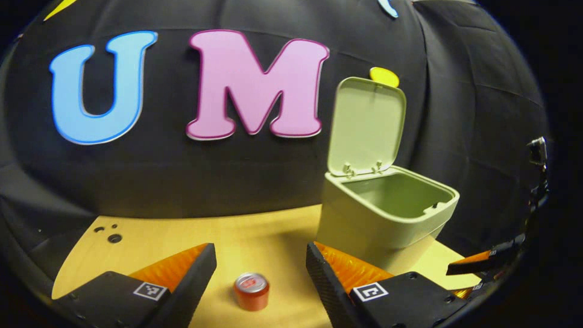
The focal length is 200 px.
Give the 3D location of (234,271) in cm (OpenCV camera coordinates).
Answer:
(-12.2, 29.1, 37.8)

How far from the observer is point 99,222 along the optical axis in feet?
1.27

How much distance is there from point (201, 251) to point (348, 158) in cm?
29.3

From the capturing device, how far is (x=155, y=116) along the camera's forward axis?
1.190 feet

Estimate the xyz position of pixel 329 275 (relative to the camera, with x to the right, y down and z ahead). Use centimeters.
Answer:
(2.7, 7.8, 10.0)

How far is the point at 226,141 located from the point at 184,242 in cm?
34.8

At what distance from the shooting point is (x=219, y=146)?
1.514 ft

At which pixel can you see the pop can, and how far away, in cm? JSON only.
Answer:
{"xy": [251, 290], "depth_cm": 23.5}

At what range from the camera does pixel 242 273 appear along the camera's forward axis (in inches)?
14.78

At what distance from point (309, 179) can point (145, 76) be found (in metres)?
0.57

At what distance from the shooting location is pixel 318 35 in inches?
16.76

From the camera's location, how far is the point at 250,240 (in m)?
0.50

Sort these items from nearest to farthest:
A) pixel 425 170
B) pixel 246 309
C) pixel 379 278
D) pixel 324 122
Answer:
pixel 379 278, pixel 246 309, pixel 324 122, pixel 425 170

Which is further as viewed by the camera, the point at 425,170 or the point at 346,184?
the point at 425,170

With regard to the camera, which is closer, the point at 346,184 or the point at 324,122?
the point at 346,184

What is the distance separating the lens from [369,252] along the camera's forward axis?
213 mm

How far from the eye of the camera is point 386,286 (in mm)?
72

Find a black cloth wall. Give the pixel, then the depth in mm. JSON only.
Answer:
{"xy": [211, 179], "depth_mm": 501}

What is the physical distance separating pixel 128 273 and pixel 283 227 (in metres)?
0.48
